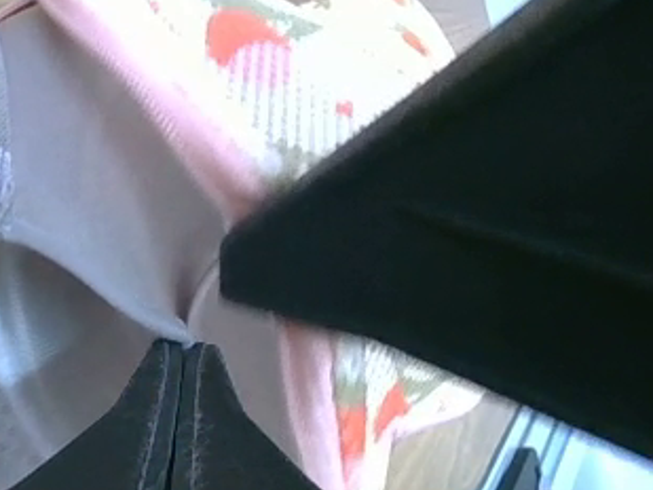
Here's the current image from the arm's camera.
From the camera, how far is the spot at pixel [235, 347] (cm)? Leave out the unit.

13.6

Where along the depth axis is the spot at pixel [43, 119], counting from the camera (cm)? Leave out the unit.

13.4

How far from the camera would you say the spot at pixel [98, 239] is (cm)? Leave out the unit.

13.0

Pick the nearer of the spot at pixel [389, 184] and the spot at pixel [280, 104].

spot at pixel [389, 184]

